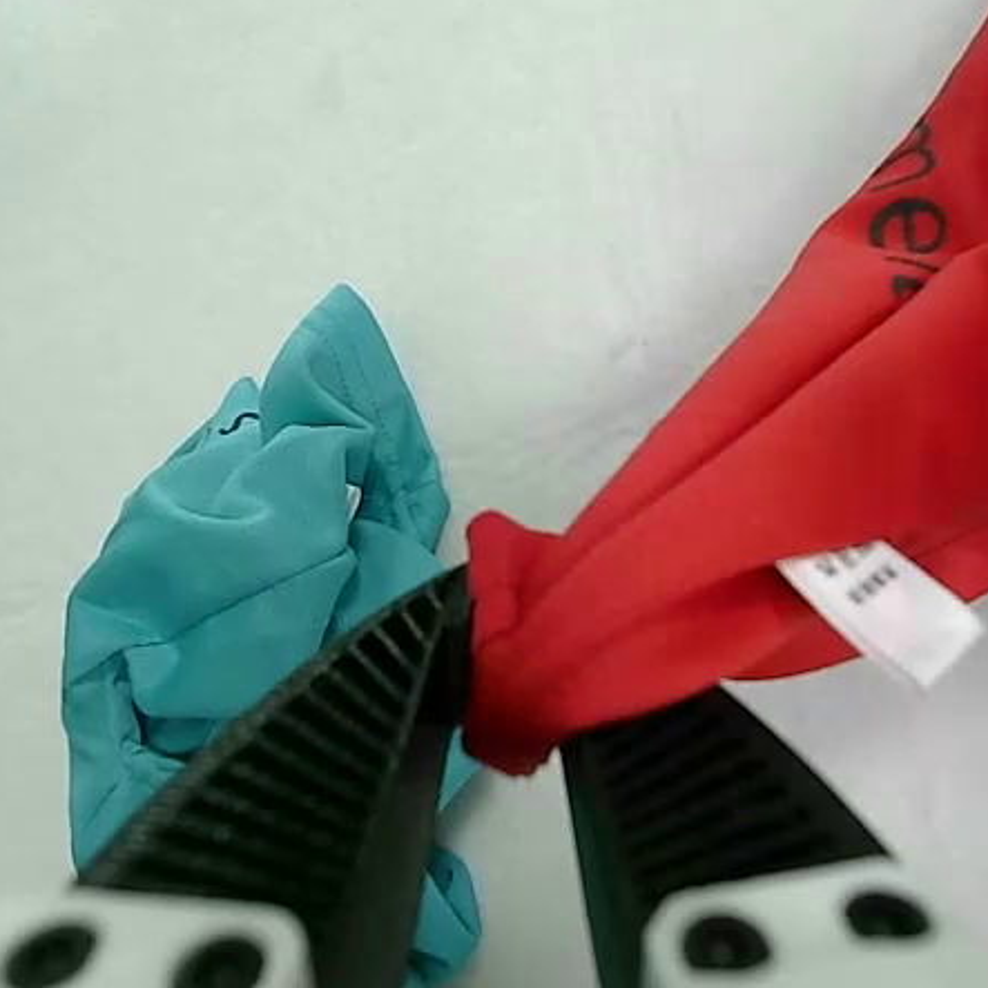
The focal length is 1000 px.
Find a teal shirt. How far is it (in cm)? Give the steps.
Position in the image: (235, 563)
Opposite edges: (67, 734), (414, 404)
Span in the image = sqrt((414 - 67)^2 + (734 - 404)^2) = 479 px
Physical span ≈ 12.6 cm
Depth = focal length * physical span / span in the image = 1000 * 12.6 / 479 = 26.3 cm
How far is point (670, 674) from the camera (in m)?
0.108
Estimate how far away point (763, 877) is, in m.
0.083
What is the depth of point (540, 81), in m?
0.310
